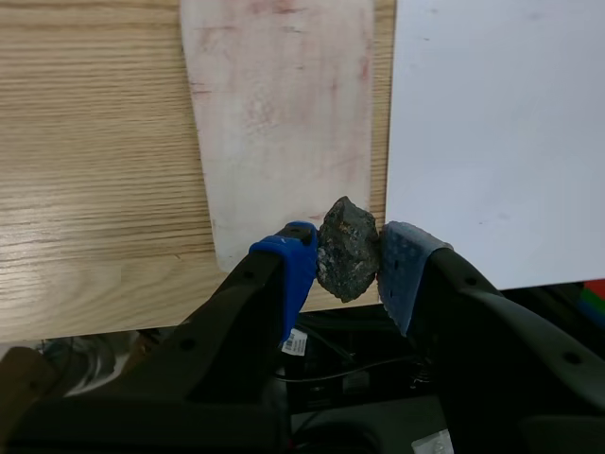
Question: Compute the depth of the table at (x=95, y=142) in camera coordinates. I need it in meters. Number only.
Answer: 0.130

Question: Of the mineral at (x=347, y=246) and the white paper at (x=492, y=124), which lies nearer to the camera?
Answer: mineral

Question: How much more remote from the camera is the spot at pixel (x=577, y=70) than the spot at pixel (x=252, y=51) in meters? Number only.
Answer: 0.031

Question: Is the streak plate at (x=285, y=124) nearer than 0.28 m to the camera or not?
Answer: Yes

